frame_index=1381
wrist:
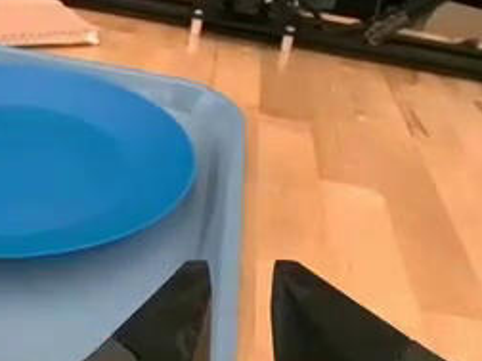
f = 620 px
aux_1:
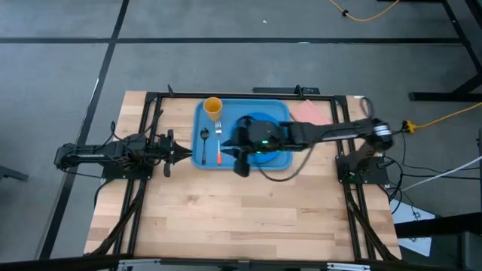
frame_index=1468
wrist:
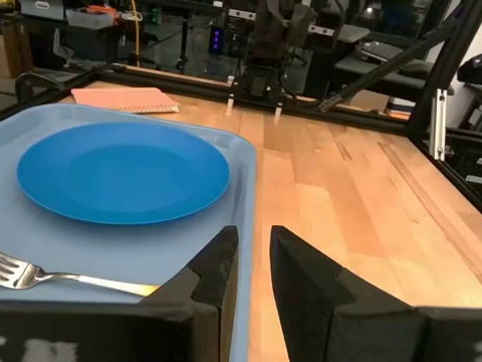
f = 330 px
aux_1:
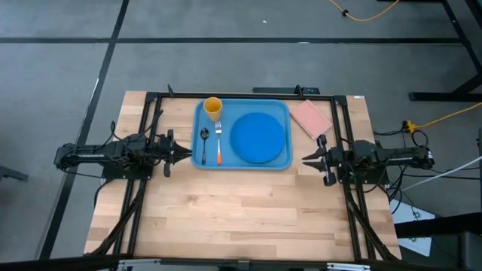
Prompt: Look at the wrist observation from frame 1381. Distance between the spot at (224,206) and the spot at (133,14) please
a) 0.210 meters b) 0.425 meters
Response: b

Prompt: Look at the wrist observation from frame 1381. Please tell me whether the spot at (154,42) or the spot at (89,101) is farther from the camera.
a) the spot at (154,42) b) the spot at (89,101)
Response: a

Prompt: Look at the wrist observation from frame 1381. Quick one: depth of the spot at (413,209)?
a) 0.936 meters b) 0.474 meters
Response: b

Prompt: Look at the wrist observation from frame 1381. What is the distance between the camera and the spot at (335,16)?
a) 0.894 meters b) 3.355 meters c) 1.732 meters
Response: a

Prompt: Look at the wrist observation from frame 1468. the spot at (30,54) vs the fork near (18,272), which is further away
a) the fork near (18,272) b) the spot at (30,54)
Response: b

